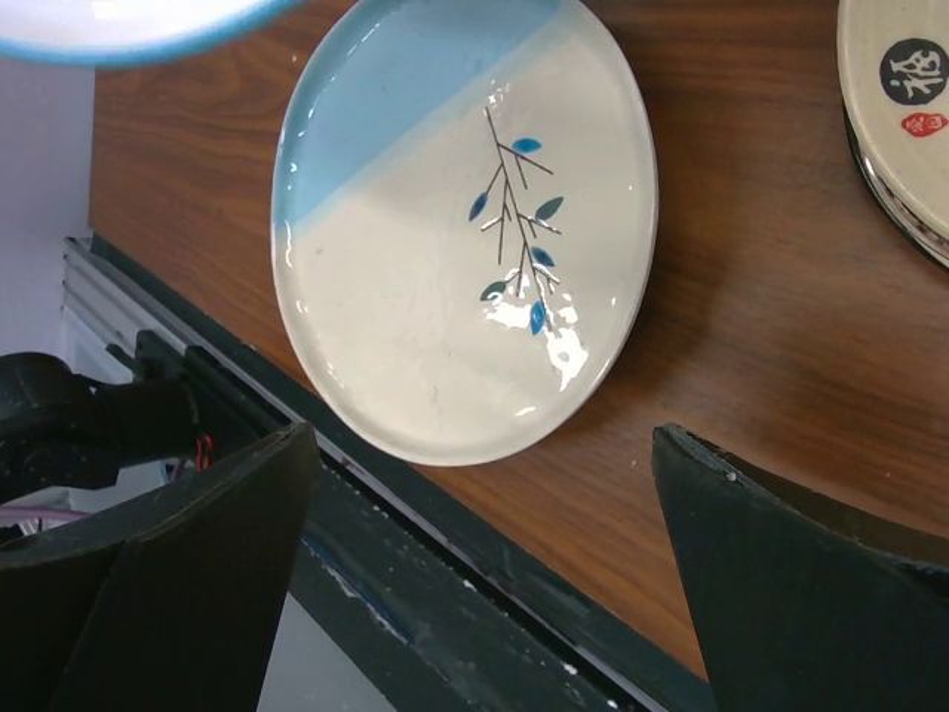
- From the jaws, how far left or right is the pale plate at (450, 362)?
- 1.4 cm to the left.
